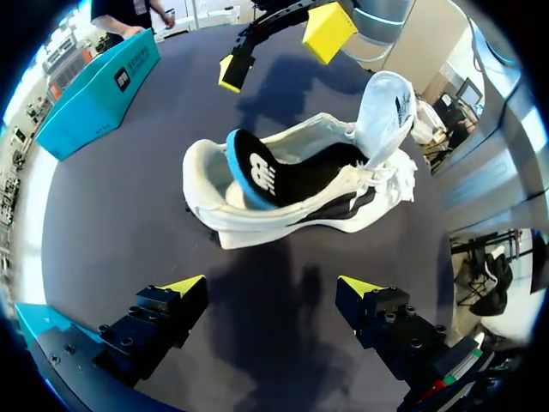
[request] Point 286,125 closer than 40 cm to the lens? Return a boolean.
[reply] true
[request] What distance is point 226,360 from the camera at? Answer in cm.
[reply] Around 15.9 cm.
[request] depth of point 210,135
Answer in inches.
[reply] The depth is 9.9 in.
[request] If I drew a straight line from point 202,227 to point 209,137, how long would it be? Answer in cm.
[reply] Close to 13.9 cm.
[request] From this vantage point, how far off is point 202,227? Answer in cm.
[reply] It's roughly 20.8 cm from the lens.
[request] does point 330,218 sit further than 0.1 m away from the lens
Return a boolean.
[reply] true
